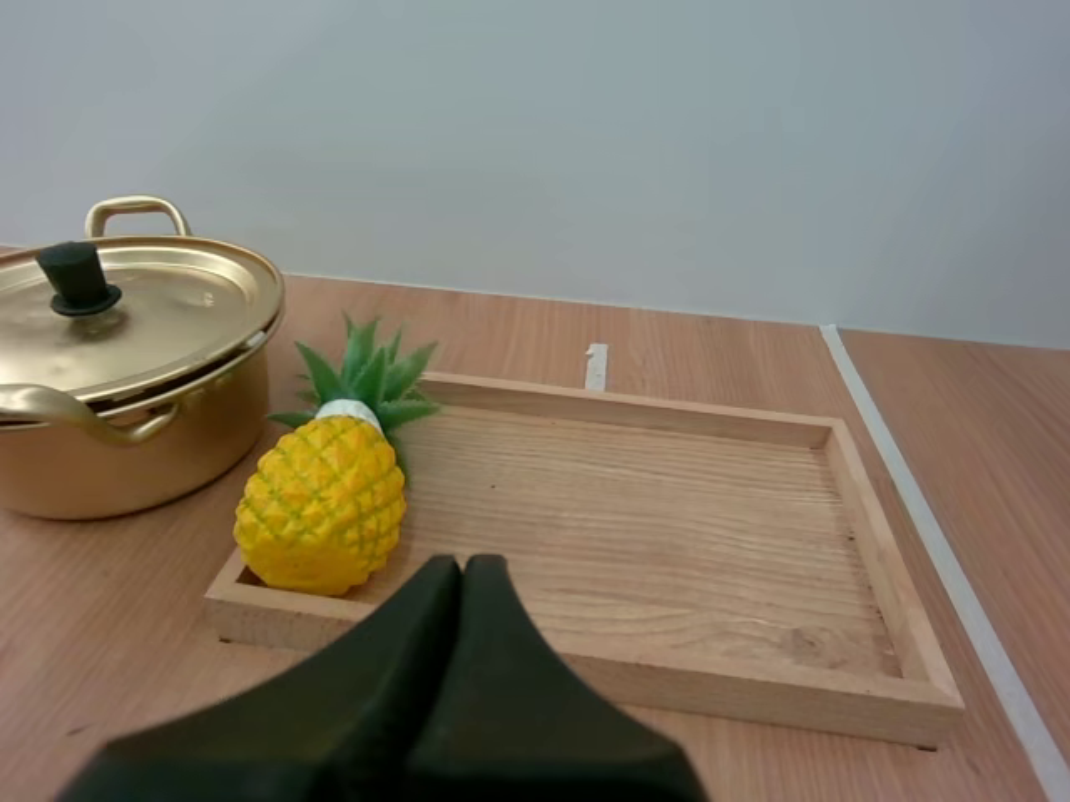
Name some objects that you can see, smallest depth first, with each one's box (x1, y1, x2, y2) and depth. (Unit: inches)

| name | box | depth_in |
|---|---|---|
| yellow toy pineapple | [234, 319, 438, 595] | 8.5 |
| gold metal pot | [0, 195, 283, 520] | 10.1 |
| wooden tray | [206, 376, 963, 747] | 10.8 |
| gold pot lid | [0, 195, 283, 403] | 11.1 |

